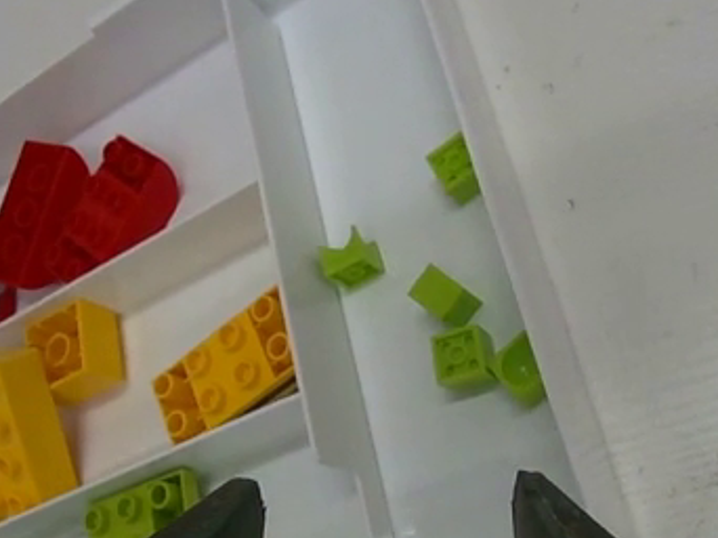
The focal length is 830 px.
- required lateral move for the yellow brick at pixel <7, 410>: left
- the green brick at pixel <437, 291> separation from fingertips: 12 cm
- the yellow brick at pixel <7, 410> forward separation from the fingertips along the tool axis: 11 cm
